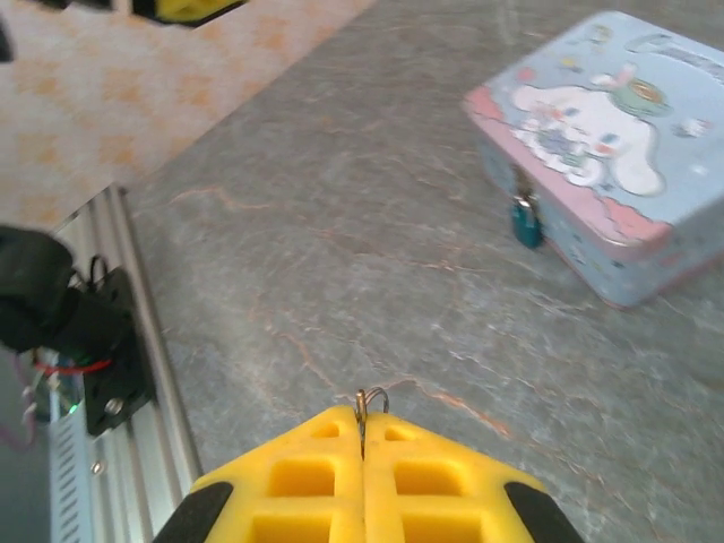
<question>Guess how far the spot at (310, 251) is from the lens.
[A] 30 inches [B] 16 inches</question>
<answer>[B] 16 inches</answer>
<question>Compute the depth of the pale blue cartoon tin at pixel (601, 146) in camera coordinates.
[A] 10 inches [B] 5 inches</question>
<answer>[A] 10 inches</answer>
<question>The tiny teal padlock at pixel (526, 221) from the pale blue cartoon tin at pixel (601, 146), distance?
[A] 2 inches [B] 3 inches</question>
<answer>[B] 3 inches</answer>
<question>Work out how far the spot at (440, 298) is from the camera's viewpoint.
[A] 25 inches [B] 13 inches</question>
<answer>[B] 13 inches</answer>
<question>Estimate depth: the tiny teal padlock at pixel (526, 221).
[A] 6 inches [B] 3 inches [C] 2 inches [D] 12 inches</question>
<answer>[D] 12 inches</answer>
<question>How far from the camera would you say the spot at (86, 26) is?
[A] 59 inches [B] 30 inches [C] 42 inches [D] 21 inches</question>
<answer>[D] 21 inches</answer>
<question>As seen in the photo, which lies farther from the camera: the spot at (484, 112) or the spot at (252, 346)?
[A] the spot at (252, 346) [B] the spot at (484, 112)</question>
<answer>[A] the spot at (252, 346)</answer>
<question>Is the spot at (568, 221) nearer the camera than the spot at (482, 346) is?
[A] No [B] Yes</question>
<answer>[B] Yes</answer>
